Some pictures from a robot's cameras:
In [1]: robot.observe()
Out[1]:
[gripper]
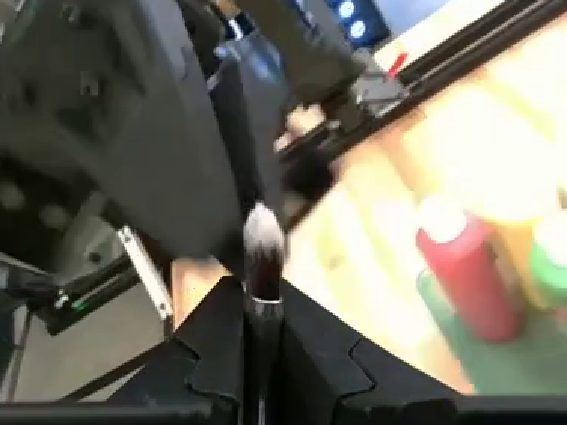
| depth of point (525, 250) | 36 centimeters |
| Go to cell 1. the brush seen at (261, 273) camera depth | 9 centimeters |
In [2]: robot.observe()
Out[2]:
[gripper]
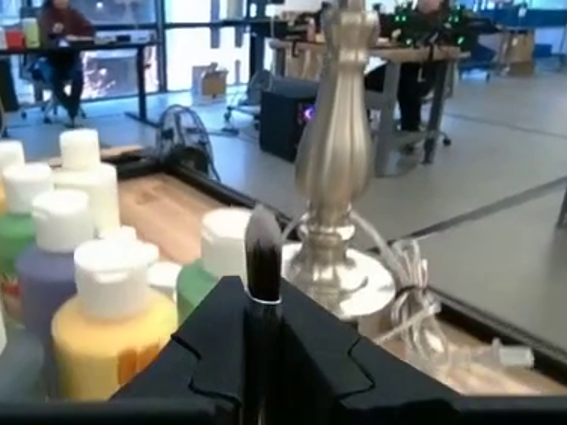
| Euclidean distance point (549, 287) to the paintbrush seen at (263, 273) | 251 centimeters |
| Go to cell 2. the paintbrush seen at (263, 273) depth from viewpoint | 9 centimeters |
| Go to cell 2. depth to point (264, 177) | 339 centimeters |
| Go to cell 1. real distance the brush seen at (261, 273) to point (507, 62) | 69 centimeters |
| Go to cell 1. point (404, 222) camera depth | 60 centimeters |
